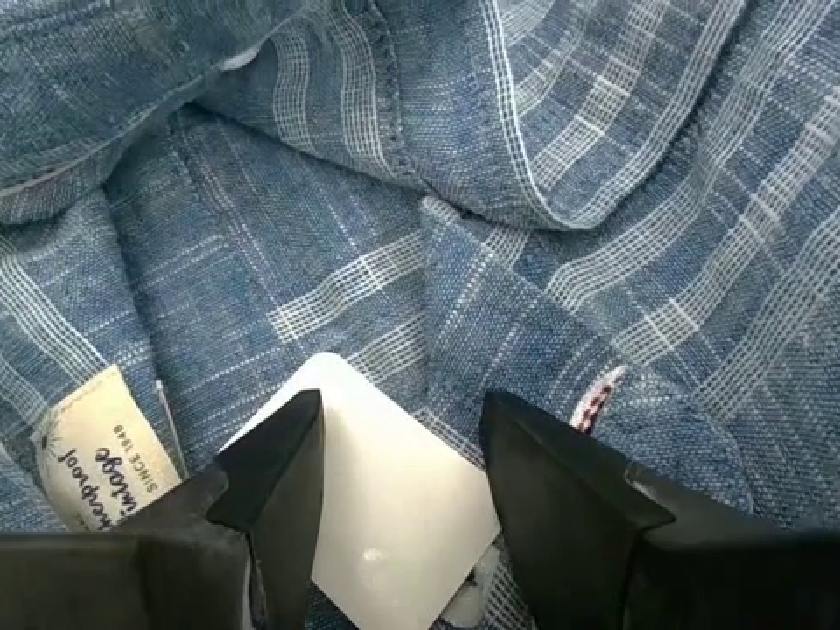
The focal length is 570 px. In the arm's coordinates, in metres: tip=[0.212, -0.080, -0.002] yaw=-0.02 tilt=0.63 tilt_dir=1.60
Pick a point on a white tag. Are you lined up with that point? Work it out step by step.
White tag: pixel (373, 482)
Spot straight below the gripper: (403, 419)
Offset right in the picture ≈ -0.006 m
Offset up in the picture ≈ -0.012 m
Picture right, in the arm's axes = (cos(yaw), sin(yaw)) = (cos(-0.02), sin(-0.02)) = (1.000, -0.020)
Picture up, in the arm's axes = (-sin(yaw), cos(yaw)) = (0.020, 1.000)
Move = offset right × picture right + offset up × picture up = -0.006 × (1.000, -0.020) + (-0.012) × (0.020, 1.000) = (-0.006, -0.012) m
New position = tip + move = (0.212, -0.080) + (-0.006, -0.012) = (0.206, -0.092) m
Distance to move = √((-0.006)² + (-0.012)²) = 0.013 m
Lined up (within 0.02 m)? 0.013 < 0.02, so yes
